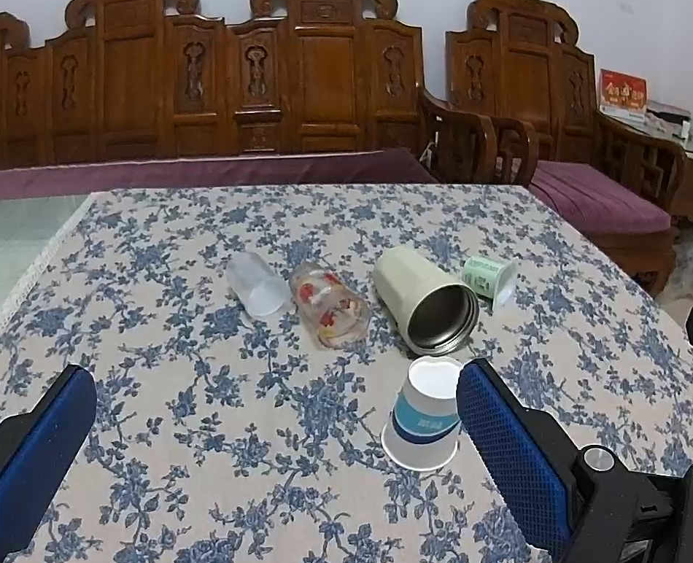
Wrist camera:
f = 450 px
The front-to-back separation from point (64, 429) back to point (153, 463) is 26 centimetres.
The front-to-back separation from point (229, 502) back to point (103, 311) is 19 centimetres.
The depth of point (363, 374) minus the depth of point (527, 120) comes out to -113 centimetres.
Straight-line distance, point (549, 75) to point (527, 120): 22 centimetres.
